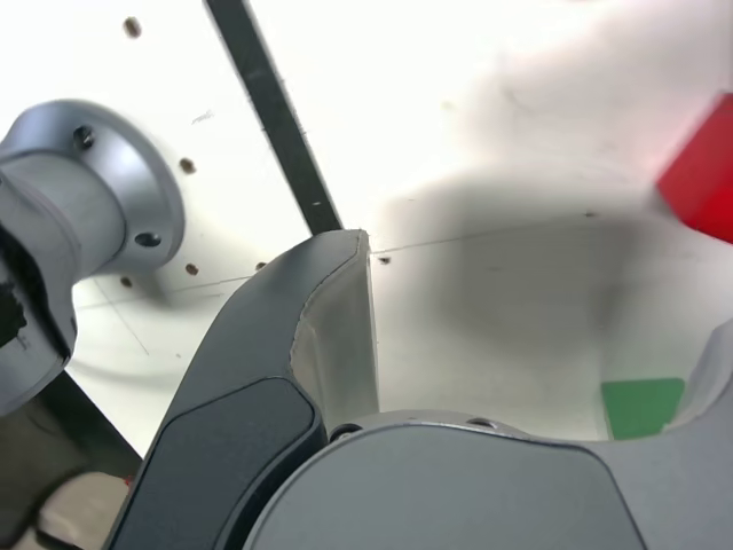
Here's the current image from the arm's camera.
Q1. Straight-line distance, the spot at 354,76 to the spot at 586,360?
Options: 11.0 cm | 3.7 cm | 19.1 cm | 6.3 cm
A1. 19.1 cm

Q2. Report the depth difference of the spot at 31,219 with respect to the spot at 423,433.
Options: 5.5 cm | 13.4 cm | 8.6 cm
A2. 13.4 cm

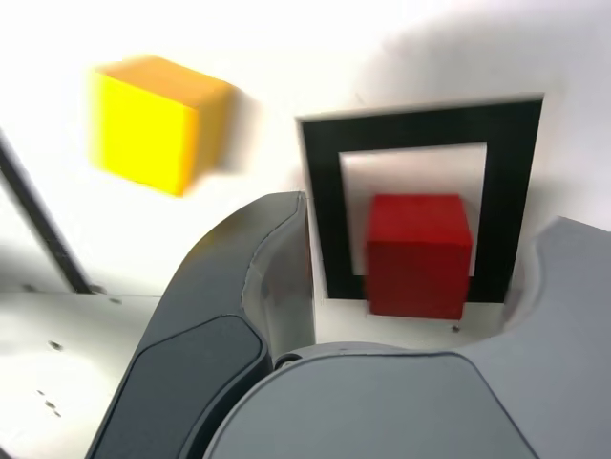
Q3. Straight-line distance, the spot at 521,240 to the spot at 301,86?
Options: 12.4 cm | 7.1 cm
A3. 12.4 cm

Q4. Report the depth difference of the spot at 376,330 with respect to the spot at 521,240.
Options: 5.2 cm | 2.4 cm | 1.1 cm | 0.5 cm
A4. 5.2 cm

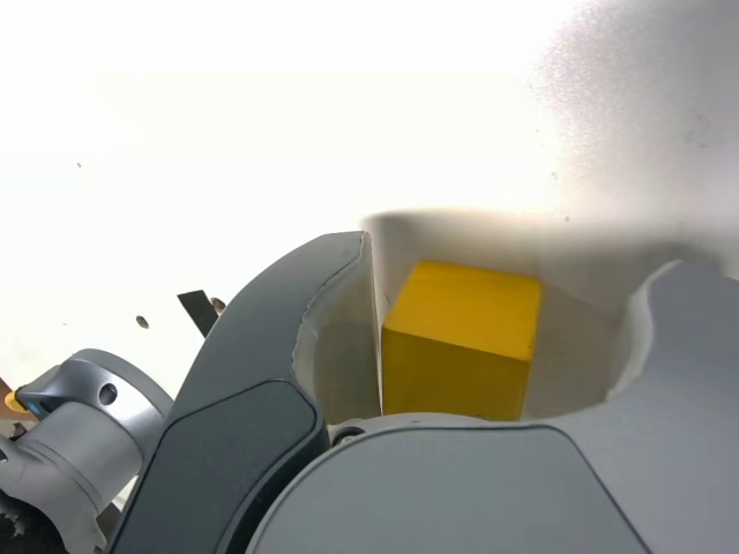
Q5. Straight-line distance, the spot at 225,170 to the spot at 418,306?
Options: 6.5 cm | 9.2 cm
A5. 9.2 cm

